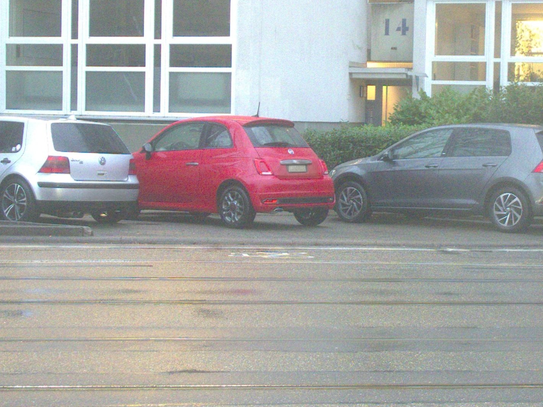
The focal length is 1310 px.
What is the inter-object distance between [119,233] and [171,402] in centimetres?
975

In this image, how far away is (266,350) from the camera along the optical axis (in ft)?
27.3

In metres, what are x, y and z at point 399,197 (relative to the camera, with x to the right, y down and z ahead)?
(1.80, -0.09, 18.46)

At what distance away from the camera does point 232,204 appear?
17.3 m

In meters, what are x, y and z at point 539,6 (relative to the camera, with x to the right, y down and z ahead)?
(6.13, -4.49, 29.94)

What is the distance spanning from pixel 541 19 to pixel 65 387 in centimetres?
2460

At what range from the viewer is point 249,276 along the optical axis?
1192cm

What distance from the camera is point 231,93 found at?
1008 inches

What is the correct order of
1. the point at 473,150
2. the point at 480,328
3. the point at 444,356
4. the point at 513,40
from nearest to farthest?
1. the point at 444,356
2. the point at 480,328
3. the point at 473,150
4. the point at 513,40

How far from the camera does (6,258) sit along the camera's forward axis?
13322mm

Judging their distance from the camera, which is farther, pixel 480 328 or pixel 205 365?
pixel 480 328

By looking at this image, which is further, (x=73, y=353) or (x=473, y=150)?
(x=473, y=150)

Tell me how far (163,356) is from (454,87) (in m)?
21.2

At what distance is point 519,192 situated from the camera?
17239 mm

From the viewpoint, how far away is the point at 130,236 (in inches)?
628

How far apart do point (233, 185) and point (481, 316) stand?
7.96 meters

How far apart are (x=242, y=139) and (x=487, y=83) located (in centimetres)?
1432

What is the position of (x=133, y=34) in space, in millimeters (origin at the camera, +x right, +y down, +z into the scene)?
(-3344, -4063, 31842)

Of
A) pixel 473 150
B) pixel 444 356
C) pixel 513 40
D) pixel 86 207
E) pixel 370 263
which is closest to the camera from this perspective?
pixel 444 356

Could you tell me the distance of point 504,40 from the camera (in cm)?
3039

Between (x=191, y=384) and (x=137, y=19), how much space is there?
25.4m

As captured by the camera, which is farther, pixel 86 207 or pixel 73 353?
pixel 86 207

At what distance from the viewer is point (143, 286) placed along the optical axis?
11.1 meters
